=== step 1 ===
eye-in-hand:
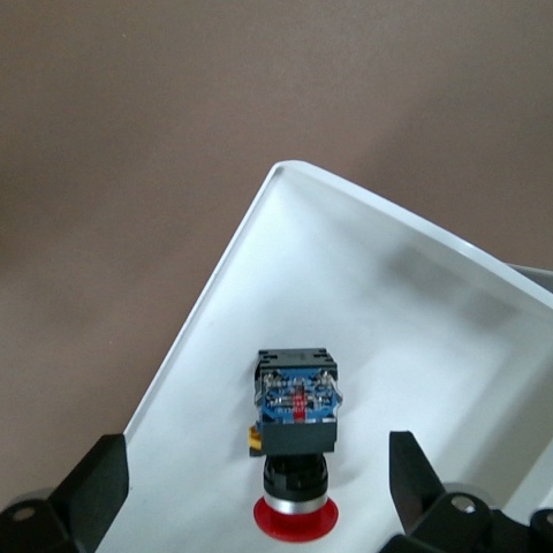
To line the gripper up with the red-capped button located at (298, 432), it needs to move 1.5 cm right.
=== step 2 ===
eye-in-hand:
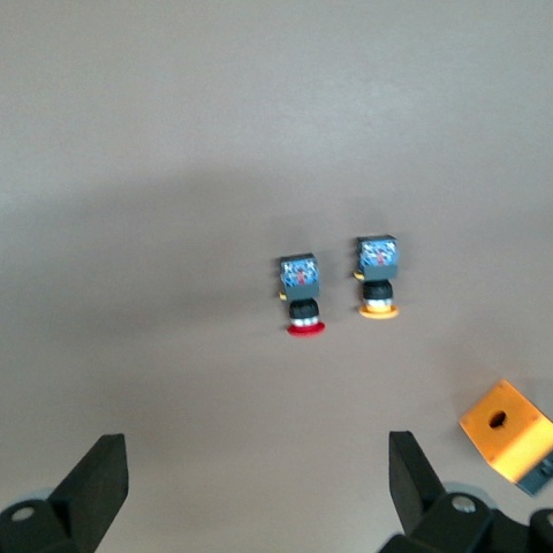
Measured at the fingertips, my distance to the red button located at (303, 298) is 27.7 cm.
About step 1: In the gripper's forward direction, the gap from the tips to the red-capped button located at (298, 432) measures 1.8 cm.
